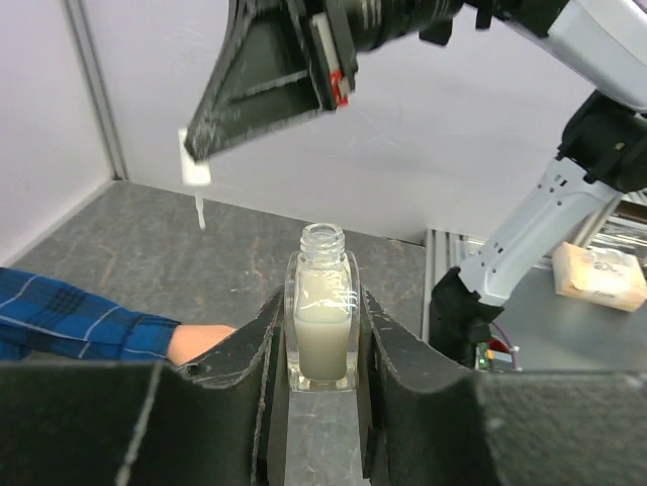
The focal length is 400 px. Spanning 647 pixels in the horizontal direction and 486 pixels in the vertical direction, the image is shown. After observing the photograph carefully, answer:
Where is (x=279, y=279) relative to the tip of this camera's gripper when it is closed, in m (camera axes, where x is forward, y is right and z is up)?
(0.564, -0.088, -0.045)

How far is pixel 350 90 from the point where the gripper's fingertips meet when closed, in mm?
133

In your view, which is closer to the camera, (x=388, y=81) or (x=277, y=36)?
(x=277, y=36)

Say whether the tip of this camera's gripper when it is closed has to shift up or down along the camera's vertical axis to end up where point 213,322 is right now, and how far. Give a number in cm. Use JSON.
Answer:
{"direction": "down", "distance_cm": 10.5}

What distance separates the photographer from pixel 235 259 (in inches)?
29.17

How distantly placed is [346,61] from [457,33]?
0.510m

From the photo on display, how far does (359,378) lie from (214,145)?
0.519 ft

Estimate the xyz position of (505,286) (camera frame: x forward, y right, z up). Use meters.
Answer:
(0.502, 0.225, -0.053)

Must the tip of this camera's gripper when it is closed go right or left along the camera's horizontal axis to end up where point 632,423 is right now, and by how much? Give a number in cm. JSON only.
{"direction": "right", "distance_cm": 2.6}

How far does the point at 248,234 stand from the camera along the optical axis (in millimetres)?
799

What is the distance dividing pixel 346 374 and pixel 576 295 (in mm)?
773

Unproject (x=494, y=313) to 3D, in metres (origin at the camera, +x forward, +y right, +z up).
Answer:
(0.528, 0.221, -0.092)

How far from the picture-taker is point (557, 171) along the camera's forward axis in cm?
44.4

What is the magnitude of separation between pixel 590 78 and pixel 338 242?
0.352 m

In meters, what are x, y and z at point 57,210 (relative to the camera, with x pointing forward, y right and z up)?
(0.783, -0.545, 0.069)

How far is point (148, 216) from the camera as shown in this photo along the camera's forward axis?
0.813 meters

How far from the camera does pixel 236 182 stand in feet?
2.896

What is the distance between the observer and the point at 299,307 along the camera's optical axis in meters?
0.106

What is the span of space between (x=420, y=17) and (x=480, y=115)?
0.497 meters

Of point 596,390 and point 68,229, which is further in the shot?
point 68,229

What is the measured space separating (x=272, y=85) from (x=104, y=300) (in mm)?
498

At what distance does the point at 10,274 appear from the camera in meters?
0.572

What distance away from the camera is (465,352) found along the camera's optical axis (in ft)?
1.908

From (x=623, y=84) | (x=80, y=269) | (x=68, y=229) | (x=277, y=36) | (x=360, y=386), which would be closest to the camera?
(x=360, y=386)

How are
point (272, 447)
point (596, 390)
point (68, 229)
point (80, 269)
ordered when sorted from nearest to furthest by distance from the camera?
point (596, 390) → point (272, 447) → point (80, 269) → point (68, 229)

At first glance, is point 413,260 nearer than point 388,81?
No

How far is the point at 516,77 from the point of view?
65.0cm
